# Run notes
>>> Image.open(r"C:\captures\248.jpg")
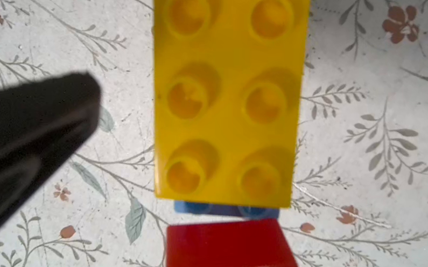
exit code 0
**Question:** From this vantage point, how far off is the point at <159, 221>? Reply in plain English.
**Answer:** I'd say 22.9 cm.

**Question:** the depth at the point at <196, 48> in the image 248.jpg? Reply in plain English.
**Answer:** Looks like 7.5 cm.

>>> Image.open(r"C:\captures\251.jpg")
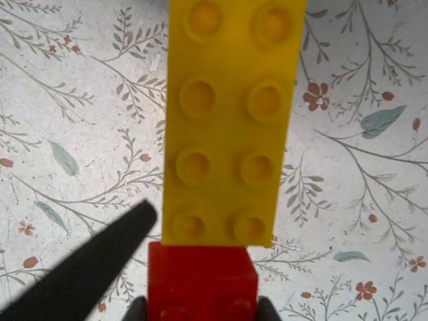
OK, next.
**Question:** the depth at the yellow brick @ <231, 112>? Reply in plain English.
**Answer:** It's 7.5 cm away.

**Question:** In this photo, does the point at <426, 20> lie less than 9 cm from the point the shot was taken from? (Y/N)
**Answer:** N

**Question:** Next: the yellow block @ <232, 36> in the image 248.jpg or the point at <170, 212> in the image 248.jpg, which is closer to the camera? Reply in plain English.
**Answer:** I'd say the yellow block @ <232, 36> in the image 248.jpg.

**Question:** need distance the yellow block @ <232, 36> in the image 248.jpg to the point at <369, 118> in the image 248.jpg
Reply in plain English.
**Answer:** Straight line: 14.5 cm.

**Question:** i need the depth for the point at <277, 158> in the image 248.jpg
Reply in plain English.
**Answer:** Maybe 8.0 cm.

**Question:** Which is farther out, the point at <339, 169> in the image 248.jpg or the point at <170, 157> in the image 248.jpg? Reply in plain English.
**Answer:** Looks like the point at <339, 169> in the image 248.jpg.

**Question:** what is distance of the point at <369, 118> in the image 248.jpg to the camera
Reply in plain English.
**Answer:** 19.3 cm or so.

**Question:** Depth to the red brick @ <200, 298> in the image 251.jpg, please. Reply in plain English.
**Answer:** About 8.6 cm.

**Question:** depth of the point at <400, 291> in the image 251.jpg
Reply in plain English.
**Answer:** Somewhere near 26.7 cm.

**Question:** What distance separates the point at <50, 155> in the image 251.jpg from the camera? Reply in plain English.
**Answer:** Looks like 19.0 cm.

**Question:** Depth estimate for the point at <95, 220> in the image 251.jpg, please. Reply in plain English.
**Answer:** About 20.9 cm.

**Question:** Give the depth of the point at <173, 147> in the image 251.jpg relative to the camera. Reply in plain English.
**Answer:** 7.6 cm, roughly.

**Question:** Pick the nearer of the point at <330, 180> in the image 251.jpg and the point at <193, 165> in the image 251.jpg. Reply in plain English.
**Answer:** Closer: the point at <193, 165> in the image 251.jpg

